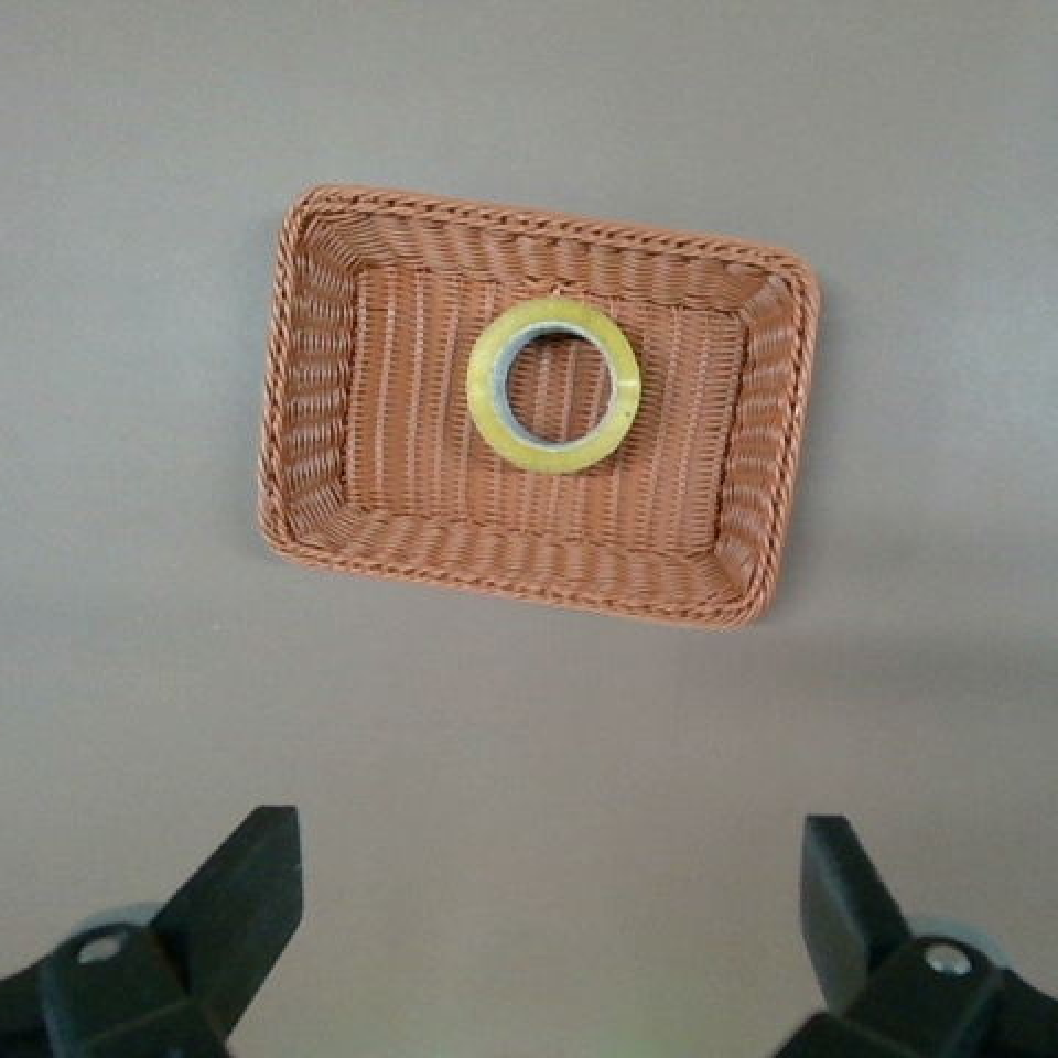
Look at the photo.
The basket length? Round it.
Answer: 35 cm
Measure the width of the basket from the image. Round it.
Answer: 24 cm
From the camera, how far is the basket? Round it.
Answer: 58 cm
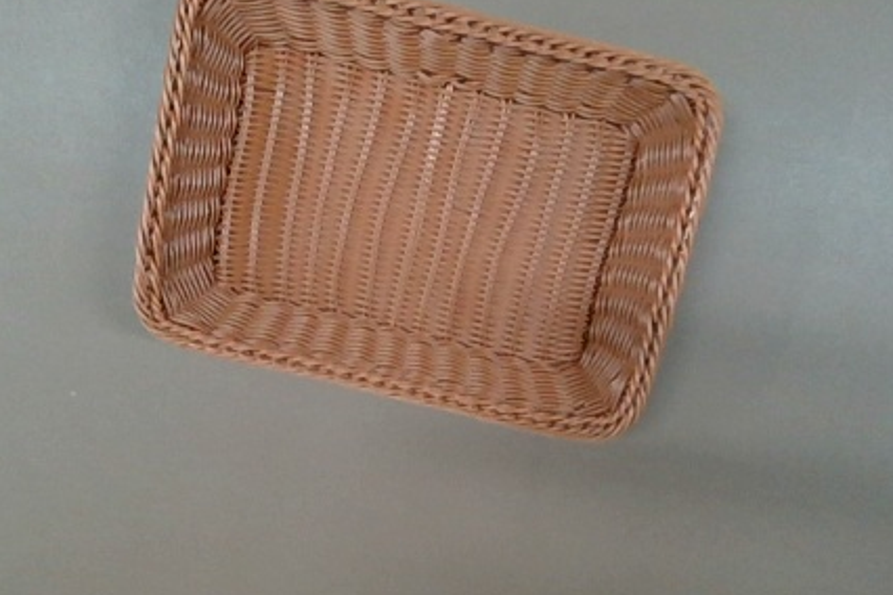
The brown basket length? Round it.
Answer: 34 cm
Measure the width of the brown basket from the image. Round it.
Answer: 24 cm
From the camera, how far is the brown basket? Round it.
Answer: 53 cm
